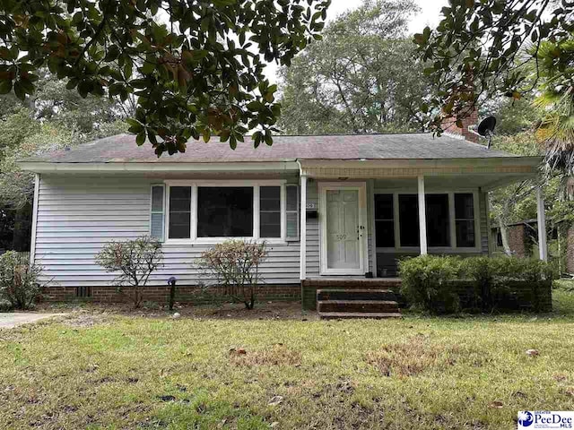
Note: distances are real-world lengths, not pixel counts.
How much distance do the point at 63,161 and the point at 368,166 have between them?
599 cm

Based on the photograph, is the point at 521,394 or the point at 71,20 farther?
the point at 521,394

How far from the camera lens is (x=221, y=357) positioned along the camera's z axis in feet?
13.9

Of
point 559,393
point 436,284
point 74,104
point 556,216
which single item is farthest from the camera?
point 74,104

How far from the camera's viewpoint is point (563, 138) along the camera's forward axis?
24.5 ft

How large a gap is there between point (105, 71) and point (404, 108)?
75.1 ft

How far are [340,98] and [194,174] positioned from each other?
17.6 metres

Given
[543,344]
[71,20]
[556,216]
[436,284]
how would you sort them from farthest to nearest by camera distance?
[556,216]
[436,284]
[543,344]
[71,20]

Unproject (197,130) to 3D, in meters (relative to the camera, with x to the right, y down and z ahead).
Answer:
(-0.57, -0.54, 2.78)

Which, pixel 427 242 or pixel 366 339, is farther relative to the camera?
pixel 427 242

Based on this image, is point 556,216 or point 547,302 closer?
point 547,302

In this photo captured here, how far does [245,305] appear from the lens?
26.4 ft

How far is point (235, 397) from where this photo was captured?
3.15 metres

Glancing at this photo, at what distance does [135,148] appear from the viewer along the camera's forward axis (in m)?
10.2

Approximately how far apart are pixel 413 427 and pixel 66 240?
27.3ft

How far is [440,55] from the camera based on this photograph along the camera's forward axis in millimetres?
3471

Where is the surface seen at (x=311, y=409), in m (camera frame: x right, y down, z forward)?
(0.17, 1.32, 2.94)

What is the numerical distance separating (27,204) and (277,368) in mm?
18928

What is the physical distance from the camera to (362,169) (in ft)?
26.9

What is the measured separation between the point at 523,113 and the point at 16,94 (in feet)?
81.1

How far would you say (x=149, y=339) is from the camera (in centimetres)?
509

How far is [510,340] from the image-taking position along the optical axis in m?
4.88

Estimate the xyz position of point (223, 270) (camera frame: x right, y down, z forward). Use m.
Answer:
(-1.11, 0.97, 7.64)
